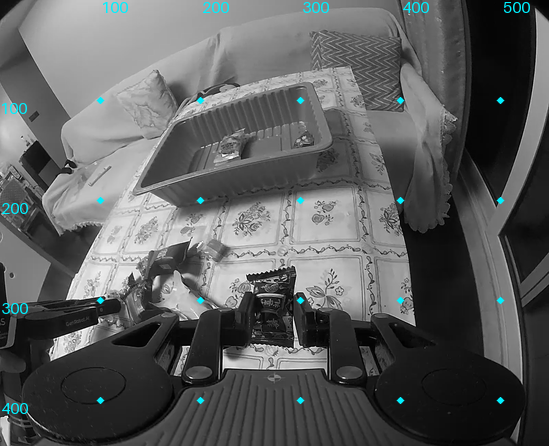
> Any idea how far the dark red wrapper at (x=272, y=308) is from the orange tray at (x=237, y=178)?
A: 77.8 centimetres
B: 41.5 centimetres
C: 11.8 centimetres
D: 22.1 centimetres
D
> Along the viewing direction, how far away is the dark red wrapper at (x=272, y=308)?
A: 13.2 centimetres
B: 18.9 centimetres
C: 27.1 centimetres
A
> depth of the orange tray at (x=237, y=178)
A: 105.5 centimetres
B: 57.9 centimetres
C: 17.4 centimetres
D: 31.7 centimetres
D
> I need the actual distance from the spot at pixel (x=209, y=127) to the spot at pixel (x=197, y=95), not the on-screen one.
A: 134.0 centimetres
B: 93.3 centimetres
B
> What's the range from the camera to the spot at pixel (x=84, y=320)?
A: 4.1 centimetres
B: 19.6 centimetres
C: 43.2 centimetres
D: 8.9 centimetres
B
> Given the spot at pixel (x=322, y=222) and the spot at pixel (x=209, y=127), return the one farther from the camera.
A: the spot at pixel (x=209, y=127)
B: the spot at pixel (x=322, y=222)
A
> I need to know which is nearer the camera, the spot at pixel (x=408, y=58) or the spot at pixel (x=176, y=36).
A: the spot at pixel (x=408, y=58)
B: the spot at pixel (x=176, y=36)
A
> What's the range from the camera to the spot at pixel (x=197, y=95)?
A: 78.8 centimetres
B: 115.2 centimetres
B
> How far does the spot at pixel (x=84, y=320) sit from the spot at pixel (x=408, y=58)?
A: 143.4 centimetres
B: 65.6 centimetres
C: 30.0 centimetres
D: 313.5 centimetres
A
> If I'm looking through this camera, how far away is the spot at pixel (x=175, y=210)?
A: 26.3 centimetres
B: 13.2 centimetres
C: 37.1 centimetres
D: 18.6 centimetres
C
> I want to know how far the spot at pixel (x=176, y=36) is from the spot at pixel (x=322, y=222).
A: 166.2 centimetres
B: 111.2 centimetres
A
